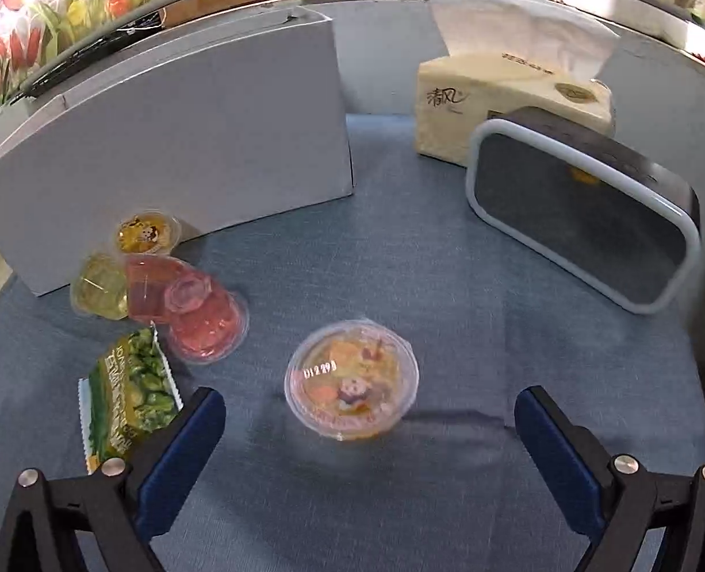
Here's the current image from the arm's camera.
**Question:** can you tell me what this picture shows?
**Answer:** an open gripper is over a blue cloth with small sealed cups, a green snack packet, a pale box, a pack of tissues and a dark device with a light grey rim.

**Question:** Checking: how far is the surface at (x=244, y=354) from my camera right now? A rough figure will do.
**Answer:** 164 mm or so.

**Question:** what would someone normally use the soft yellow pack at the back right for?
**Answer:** wiping hands or faces

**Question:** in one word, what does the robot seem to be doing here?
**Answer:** grasping

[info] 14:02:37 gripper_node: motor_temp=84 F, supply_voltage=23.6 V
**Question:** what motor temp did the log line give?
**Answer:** 84 F

